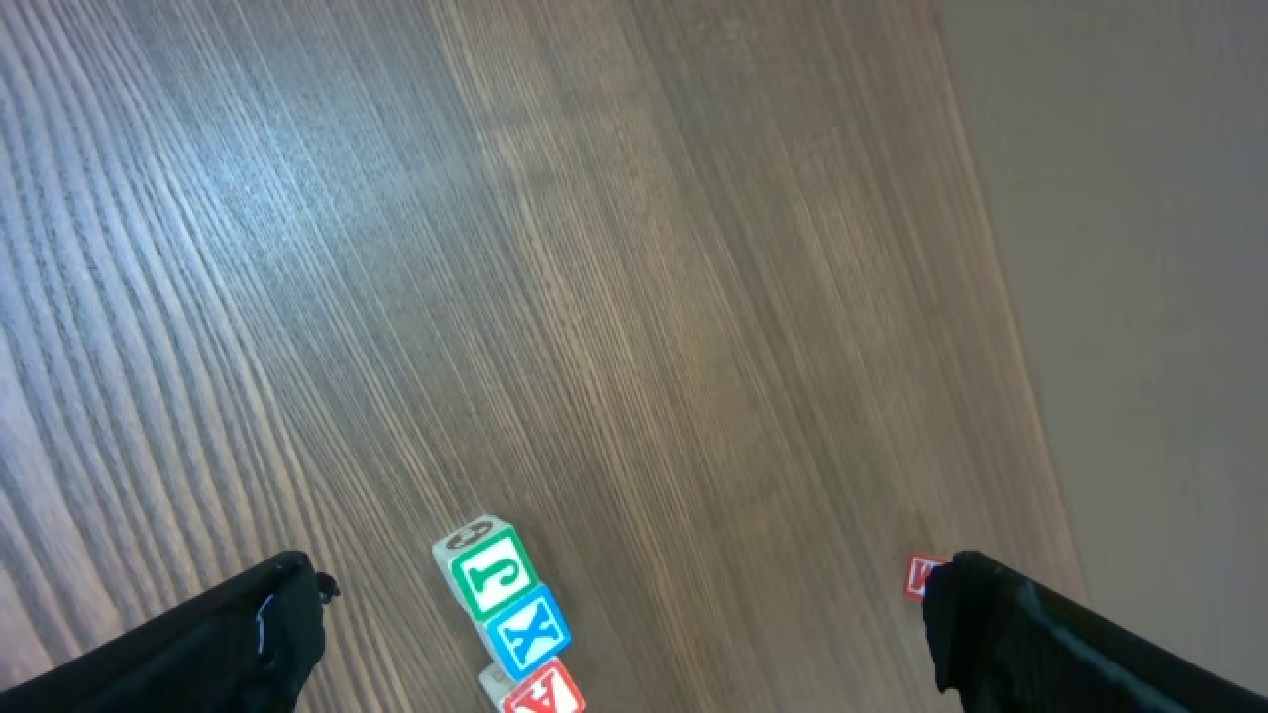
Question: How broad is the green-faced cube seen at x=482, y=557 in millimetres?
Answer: 32 mm.

